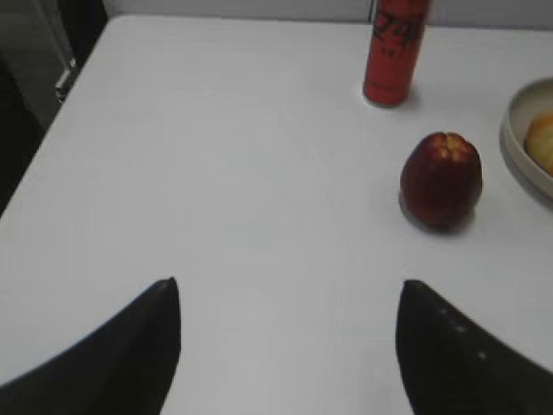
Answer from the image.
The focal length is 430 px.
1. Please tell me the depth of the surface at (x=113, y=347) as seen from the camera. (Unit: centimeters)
About 8.5 centimeters.
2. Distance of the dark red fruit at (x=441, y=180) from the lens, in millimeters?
About 388 millimeters.
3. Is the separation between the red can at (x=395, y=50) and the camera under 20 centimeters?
No.
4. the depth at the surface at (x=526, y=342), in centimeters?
About 35.8 centimeters.
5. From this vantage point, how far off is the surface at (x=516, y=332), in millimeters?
About 363 millimeters.
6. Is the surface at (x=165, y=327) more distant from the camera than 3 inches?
Yes.
